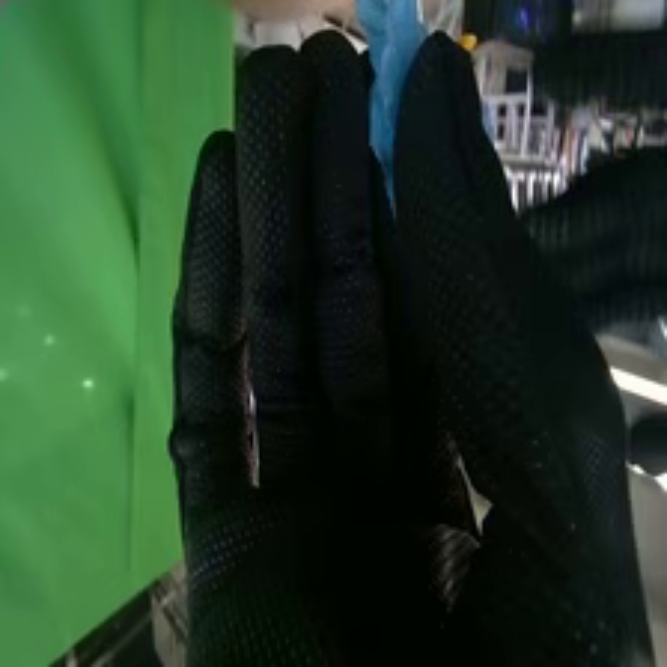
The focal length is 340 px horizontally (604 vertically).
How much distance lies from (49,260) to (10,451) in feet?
1.10

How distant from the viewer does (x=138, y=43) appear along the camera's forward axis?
1.07 m

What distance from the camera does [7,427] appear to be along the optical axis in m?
0.96

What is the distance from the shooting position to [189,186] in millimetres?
1236

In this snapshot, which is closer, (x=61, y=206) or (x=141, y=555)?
(x=61, y=206)

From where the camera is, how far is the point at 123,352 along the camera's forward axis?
1127 mm

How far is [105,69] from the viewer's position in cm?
101.1

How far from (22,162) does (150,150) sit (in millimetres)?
327

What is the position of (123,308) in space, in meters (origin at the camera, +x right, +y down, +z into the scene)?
(-0.710, -0.043, 1.112)

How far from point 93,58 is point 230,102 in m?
0.46

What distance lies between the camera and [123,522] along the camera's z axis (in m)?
1.19

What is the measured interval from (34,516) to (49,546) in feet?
0.25

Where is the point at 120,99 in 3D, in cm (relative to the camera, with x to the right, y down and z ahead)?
(-67.9, -40.9, 104.7)

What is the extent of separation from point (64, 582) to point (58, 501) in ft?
0.55

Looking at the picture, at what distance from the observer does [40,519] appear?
104.5 centimetres

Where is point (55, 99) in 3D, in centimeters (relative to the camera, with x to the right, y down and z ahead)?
(-78.7, -36.4, 93.2)

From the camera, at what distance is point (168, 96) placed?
115.2 cm

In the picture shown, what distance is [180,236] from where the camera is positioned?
1229mm

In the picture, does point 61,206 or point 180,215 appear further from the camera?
point 180,215

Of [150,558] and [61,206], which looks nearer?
[61,206]

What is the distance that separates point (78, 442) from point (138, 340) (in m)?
0.25
